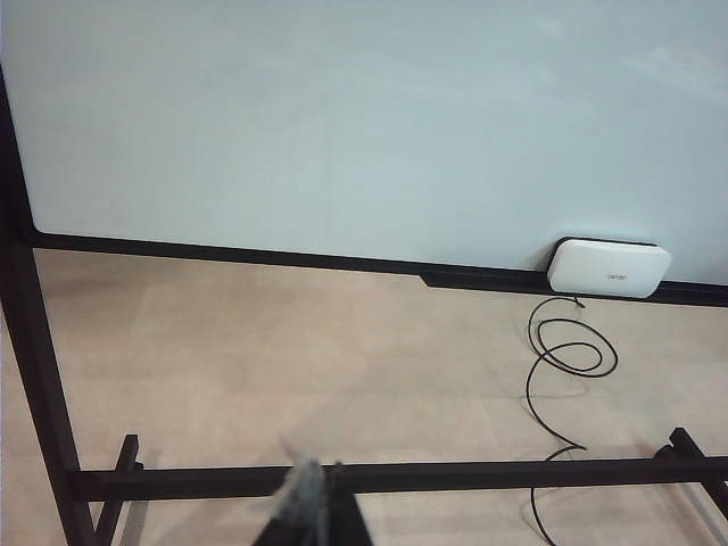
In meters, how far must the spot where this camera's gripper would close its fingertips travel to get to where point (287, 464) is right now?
1.103

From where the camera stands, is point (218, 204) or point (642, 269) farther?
point (642, 269)

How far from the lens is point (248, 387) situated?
127.9 cm

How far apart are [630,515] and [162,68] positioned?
1237 millimetres

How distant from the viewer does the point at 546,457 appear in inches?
48.65

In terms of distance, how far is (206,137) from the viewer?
450 mm

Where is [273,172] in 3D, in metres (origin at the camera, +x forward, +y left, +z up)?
(0.477, 0.093, 0.094)

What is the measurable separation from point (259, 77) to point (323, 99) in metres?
0.055

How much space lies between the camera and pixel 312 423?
1.217 metres

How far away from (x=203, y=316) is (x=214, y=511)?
1.986ft

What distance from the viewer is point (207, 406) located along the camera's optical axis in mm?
1213

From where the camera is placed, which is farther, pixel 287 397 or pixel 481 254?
pixel 287 397

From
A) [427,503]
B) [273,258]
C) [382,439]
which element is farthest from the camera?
[382,439]

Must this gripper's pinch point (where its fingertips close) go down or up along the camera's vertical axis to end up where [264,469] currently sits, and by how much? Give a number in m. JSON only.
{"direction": "down", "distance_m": 0.246}

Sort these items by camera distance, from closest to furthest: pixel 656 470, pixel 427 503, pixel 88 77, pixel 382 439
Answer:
pixel 88 77 → pixel 656 470 → pixel 427 503 → pixel 382 439

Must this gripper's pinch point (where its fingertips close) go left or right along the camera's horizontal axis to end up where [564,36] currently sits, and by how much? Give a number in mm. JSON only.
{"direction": "right", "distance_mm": 171}

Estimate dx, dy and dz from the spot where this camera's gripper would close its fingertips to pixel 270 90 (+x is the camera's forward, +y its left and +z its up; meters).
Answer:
(0.341, 0.078, 0.193)

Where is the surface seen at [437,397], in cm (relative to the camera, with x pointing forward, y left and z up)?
(134.8, -16.6, -32.2)

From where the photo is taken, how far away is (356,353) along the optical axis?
144.3 cm

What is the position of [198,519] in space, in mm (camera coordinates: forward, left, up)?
(989, 334, -467)

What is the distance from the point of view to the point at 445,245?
0.546 meters

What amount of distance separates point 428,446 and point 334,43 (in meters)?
0.999

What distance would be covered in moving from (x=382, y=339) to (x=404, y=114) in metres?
1.096

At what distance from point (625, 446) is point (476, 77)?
117.7cm

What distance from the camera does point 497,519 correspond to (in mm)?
1081

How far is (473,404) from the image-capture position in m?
1.348

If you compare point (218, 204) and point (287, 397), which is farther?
point (287, 397)
